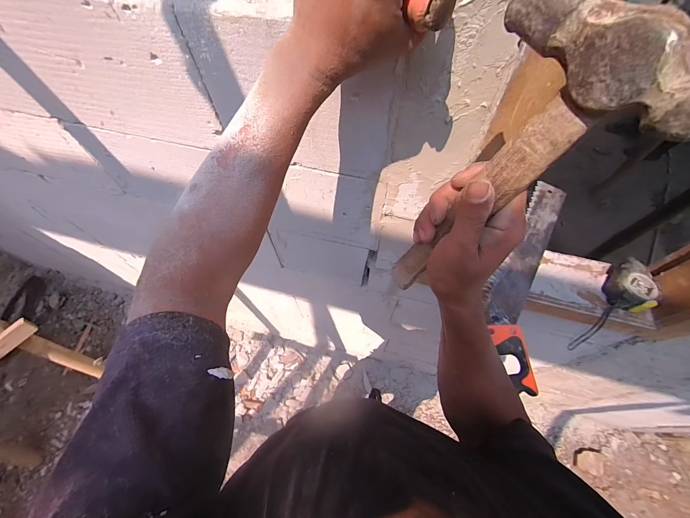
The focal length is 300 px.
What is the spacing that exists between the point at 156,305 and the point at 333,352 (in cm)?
127.4

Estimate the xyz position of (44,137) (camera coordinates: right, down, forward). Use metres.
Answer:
(-0.583, -0.235, 0.578)

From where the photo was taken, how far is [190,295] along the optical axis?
0.257 m

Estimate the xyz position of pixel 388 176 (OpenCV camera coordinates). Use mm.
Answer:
(63, -120, 434)

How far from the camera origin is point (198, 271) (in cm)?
25.7

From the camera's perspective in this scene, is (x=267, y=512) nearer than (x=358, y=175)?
Yes

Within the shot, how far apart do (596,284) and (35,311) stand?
231.8 cm

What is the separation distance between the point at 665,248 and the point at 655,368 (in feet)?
4.964

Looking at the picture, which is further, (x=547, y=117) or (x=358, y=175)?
(x=358, y=175)

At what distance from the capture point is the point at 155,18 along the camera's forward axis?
1.065ft

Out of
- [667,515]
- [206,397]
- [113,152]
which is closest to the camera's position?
[206,397]

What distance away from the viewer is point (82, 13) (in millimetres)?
339

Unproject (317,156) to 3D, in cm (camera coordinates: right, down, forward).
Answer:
(-4.0, -15.0, 43.6)

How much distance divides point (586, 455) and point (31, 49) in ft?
6.303

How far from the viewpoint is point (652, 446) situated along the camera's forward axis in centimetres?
119.6

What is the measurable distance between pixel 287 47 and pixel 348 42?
51 mm

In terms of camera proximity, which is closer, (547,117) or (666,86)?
(666,86)

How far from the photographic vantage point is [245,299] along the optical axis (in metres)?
1.170

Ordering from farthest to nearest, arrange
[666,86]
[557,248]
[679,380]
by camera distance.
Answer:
[557,248], [679,380], [666,86]

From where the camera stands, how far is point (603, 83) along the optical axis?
0.138 metres

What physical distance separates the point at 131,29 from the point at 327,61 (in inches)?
11.03

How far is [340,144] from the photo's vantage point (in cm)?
40.6

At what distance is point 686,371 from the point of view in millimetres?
666
